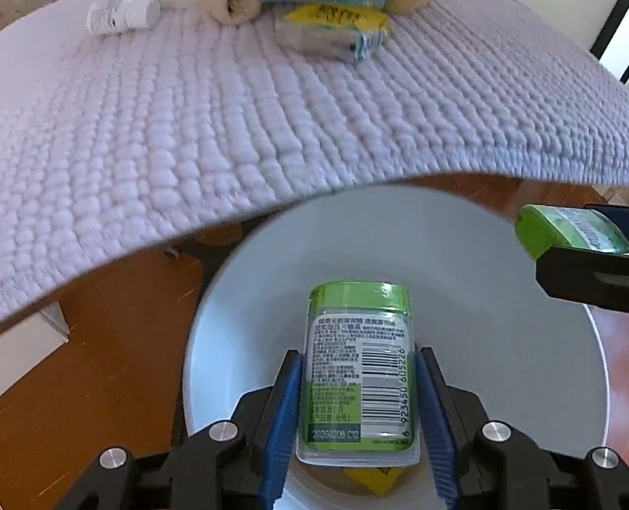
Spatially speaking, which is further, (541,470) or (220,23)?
(220,23)

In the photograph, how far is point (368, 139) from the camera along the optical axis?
0.17 meters

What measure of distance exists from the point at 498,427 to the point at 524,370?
220 mm

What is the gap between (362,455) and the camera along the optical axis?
8.9 centimetres

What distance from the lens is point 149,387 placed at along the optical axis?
2.640ft

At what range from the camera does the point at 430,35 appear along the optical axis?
0.25 m

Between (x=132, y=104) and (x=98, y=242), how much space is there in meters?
0.09

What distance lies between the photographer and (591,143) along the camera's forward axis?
7.75 inches

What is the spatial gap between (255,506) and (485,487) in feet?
0.15

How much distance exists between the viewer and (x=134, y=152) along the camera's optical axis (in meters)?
0.15

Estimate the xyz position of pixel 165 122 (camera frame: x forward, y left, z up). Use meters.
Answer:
(0.163, 0.074, 0.064)

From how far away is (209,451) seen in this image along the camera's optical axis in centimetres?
6.9

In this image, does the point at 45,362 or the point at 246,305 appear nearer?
the point at 246,305

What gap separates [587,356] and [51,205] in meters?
0.33

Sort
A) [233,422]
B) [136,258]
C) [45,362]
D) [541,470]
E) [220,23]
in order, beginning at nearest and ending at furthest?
[541,470], [233,422], [136,258], [220,23], [45,362]

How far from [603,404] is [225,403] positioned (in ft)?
0.81

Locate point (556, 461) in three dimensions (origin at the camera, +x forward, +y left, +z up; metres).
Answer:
(0.061, -0.053, -0.046)

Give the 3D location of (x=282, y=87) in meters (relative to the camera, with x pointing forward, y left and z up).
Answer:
(0.183, 0.019, 0.089)

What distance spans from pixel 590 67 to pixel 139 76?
0.41 metres

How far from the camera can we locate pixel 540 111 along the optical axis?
20.3cm

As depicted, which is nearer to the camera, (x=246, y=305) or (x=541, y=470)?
(x=541, y=470)

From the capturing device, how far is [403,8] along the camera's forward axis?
239 millimetres

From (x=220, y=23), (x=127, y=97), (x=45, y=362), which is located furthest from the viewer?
(x=45, y=362)
